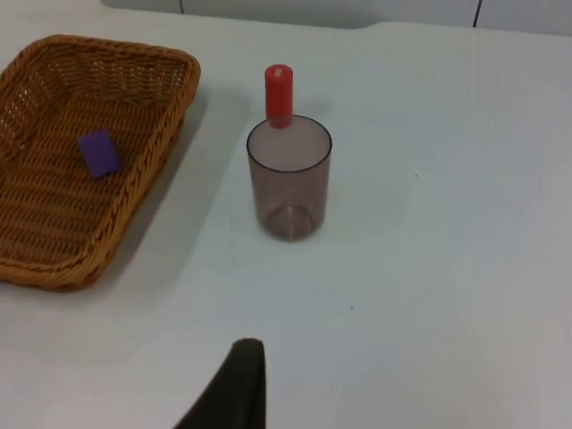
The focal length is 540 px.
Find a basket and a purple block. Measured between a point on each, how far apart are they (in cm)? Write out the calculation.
Basket: pixel (152, 170), depth: about 48.4 cm
Purple block: pixel (97, 152), depth: about 52.3 cm
Gap across the image: about 6.4 cm
Depth gap = 52.3 - 48.4 = 3.9 cm
Distance = sqrt(gap across the image^2 + depth gap^2) = sqrt(6.4^2 + 3.9^2) = 7.5 cm
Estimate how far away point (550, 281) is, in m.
0.460
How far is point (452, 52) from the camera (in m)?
0.687
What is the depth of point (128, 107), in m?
0.610
